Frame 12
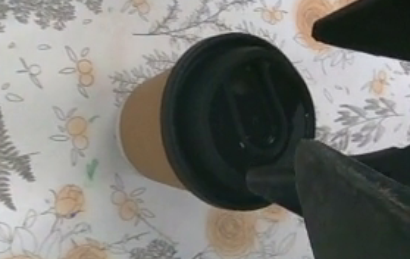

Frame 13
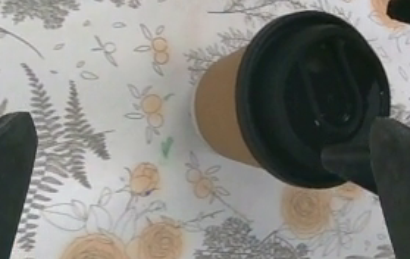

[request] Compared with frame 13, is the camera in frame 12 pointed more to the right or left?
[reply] Right.
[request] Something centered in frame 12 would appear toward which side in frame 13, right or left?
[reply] Right.
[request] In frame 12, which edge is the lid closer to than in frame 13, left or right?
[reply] Left.
